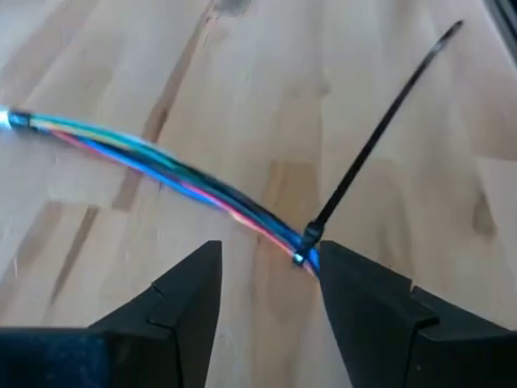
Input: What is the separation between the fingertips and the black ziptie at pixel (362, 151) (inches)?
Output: ~4.5 inches
